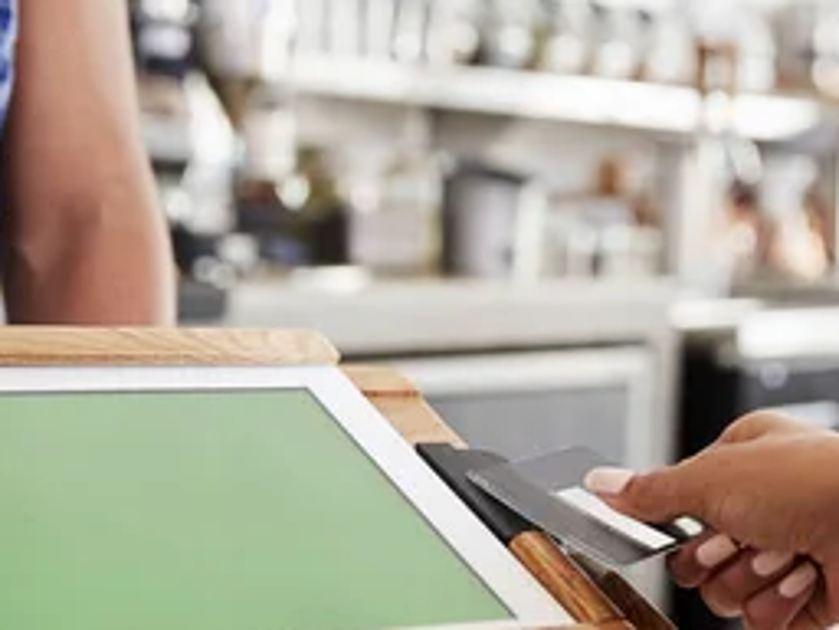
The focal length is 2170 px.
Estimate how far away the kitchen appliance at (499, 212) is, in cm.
434.0
